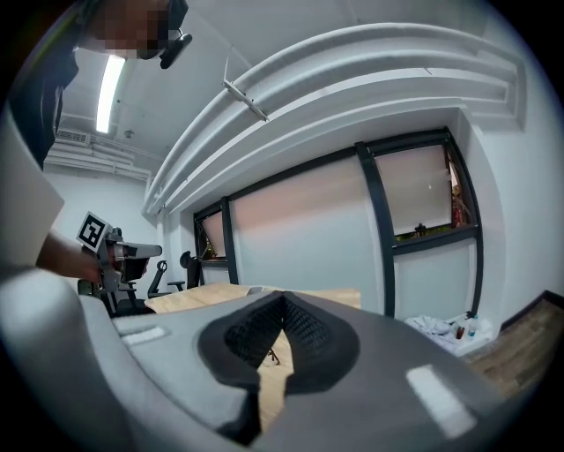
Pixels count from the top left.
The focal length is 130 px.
Depth estimate for pixel column 300, row 278, please.
A) 0.30 m
B) 0.62 m
C) 1.26 m
D) 0.15 m
C)
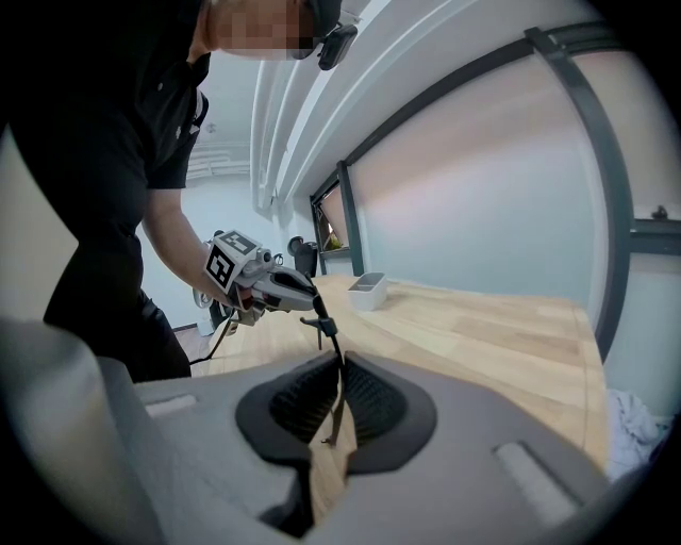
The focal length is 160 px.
Depth estimate for pixel column 256, row 216, please.
A) 2.65 m
B) 5.36 m
C) 3.77 m
A)
